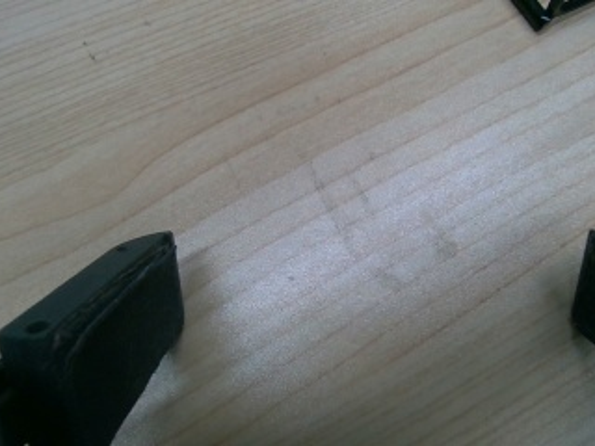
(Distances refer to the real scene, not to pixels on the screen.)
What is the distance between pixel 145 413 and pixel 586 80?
0.484ft

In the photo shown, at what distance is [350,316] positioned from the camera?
99 millimetres

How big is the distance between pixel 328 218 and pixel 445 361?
0.149 ft

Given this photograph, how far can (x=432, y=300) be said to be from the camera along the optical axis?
9.7 centimetres

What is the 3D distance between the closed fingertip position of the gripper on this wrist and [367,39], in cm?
6.3

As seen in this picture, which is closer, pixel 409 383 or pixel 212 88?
pixel 409 383

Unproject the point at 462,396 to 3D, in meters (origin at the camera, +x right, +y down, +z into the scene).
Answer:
(0.039, 0.041, 0.091)

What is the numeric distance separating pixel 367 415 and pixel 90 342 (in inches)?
2.45

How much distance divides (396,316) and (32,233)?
98 millimetres

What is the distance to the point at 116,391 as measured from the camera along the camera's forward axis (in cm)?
6.9

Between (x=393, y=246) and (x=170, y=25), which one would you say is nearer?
(x=393, y=246)

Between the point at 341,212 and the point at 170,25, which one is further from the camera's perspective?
the point at 170,25

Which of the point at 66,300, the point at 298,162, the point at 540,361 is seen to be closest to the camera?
the point at 66,300

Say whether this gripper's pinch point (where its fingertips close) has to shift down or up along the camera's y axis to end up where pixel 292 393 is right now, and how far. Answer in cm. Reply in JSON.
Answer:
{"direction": "down", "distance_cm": 3.3}

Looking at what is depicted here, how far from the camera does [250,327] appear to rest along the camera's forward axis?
101 mm

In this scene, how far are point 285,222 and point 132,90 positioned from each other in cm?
6.1

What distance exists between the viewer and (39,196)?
0.382ft

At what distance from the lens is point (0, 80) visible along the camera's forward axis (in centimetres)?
12.8

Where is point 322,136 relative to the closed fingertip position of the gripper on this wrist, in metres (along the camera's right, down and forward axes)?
(-0.013, -0.032, 0.000)

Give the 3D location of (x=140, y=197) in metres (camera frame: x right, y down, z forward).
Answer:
(-0.042, -0.007, 0.113)

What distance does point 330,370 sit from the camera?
96 mm

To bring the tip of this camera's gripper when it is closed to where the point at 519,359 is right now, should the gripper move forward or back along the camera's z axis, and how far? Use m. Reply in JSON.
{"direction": "back", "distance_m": 0.021}

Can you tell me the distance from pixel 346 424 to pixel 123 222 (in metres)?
0.077

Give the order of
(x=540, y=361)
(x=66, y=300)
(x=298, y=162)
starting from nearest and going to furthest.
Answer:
(x=66, y=300) < (x=540, y=361) < (x=298, y=162)

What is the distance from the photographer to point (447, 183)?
10.5 cm

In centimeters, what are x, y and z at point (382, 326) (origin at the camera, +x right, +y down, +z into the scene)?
(2.1, 2.5, 9.7)

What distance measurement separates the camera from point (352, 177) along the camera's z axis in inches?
4.27
